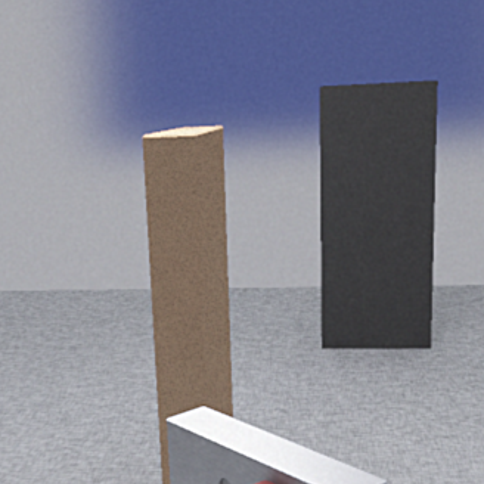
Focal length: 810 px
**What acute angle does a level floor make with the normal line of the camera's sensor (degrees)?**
9

